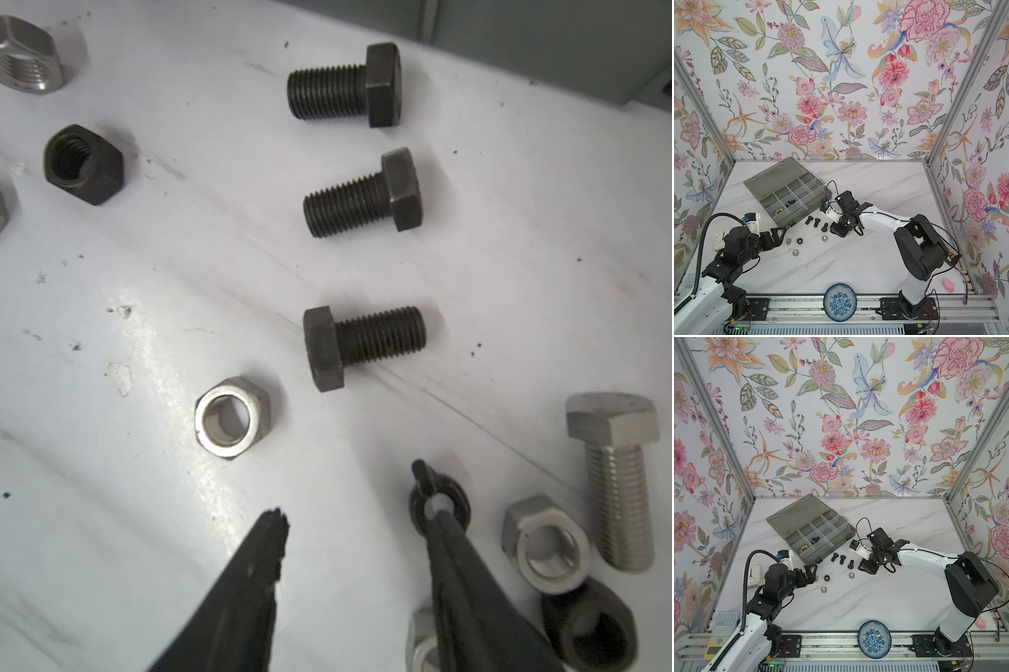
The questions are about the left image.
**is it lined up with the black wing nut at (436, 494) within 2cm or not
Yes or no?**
No.

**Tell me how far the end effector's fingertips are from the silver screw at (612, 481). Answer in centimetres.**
8.6cm.

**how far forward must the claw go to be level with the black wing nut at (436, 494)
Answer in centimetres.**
2.8cm.

